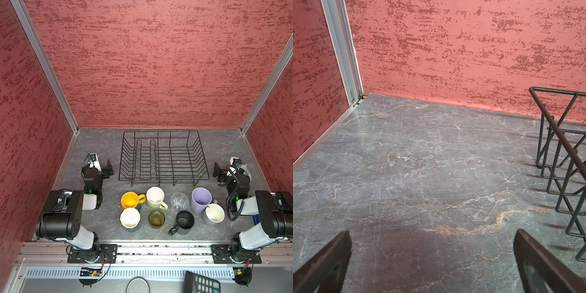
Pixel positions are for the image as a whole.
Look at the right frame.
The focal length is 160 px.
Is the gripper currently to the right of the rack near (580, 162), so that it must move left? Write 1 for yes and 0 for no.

0

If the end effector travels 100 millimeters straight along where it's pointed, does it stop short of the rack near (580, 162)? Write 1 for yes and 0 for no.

0

